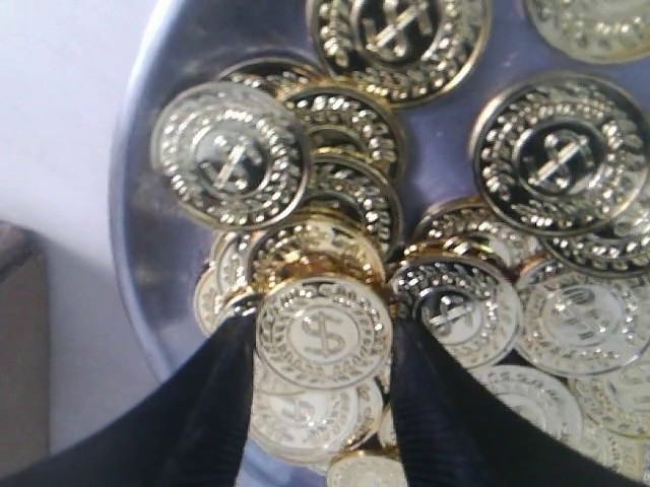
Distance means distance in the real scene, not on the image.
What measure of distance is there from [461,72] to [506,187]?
26 mm

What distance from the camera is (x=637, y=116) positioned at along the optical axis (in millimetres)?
98

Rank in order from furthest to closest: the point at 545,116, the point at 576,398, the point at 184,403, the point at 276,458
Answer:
the point at 276,458
the point at 576,398
the point at 545,116
the point at 184,403

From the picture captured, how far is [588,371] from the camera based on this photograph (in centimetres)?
12.1

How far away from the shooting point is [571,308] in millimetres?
116

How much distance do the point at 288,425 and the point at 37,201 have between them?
92mm

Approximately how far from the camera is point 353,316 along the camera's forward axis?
119mm

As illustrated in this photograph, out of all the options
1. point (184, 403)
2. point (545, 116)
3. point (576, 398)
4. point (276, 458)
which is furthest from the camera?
point (276, 458)

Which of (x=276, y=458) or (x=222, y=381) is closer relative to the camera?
(x=222, y=381)

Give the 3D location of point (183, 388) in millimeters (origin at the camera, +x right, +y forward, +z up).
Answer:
(-23, 83, -28)

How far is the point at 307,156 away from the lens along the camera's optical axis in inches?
4.24

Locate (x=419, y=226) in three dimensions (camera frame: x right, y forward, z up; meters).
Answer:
(0.023, 0.117, -0.001)

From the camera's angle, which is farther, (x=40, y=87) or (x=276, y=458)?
(x=276, y=458)

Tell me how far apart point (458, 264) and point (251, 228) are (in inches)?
1.92

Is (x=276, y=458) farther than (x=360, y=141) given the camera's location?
Yes

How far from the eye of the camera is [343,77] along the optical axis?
10.3 cm

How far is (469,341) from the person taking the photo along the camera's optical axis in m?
0.122

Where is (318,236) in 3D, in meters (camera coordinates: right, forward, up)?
(-0.001, 0.115, -0.004)

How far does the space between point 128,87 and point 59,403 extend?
12.3 cm

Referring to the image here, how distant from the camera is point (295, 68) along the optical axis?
10.2 cm

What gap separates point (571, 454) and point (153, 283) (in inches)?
3.85

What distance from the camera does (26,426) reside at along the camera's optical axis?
0.530 ft
